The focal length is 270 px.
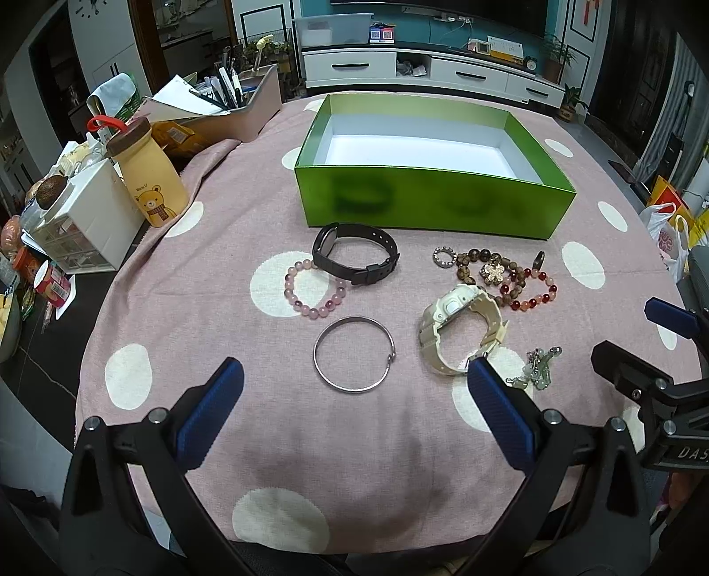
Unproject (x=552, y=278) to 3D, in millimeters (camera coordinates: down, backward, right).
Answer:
(-3, -228, 206)

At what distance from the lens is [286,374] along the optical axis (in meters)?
0.192

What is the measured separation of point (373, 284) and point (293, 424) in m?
0.131

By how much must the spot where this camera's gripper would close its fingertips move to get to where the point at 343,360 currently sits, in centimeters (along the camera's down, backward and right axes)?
(2.5, -6.6, -0.8)

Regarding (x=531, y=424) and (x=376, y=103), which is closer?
(x=531, y=424)

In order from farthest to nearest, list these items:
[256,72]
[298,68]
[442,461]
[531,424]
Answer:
[298,68] → [256,72] → [442,461] → [531,424]

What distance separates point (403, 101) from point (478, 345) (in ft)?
1.083

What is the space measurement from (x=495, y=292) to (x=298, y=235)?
197 mm

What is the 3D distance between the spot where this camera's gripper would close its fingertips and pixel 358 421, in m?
0.075

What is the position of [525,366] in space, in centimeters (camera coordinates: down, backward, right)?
(7.0, -18.3, 14.0)

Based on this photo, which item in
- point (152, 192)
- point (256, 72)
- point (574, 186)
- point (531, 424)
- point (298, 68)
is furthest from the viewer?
point (298, 68)

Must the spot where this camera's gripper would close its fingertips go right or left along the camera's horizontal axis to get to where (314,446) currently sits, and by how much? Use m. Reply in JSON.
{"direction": "left", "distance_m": 0.027}

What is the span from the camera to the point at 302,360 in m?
0.198

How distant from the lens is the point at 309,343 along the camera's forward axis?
20.5 centimetres

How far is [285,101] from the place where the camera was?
1.477 meters

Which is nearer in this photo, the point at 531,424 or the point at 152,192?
the point at 531,424

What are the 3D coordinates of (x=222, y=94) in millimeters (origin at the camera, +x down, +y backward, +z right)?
(-322, -347, -227)

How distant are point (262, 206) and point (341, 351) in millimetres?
193

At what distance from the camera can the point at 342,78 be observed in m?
1.436

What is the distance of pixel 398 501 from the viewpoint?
0.137 m

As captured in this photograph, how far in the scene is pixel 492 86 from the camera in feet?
4.614

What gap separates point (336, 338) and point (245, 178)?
257 millimetres

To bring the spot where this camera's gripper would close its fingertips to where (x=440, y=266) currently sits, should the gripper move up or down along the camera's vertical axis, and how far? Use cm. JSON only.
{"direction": "up", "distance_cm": 4.8}

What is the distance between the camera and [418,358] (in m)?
0.195

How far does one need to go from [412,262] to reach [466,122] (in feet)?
0.874

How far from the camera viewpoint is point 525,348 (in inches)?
7.54

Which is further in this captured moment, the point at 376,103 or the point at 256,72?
the point at 256,72
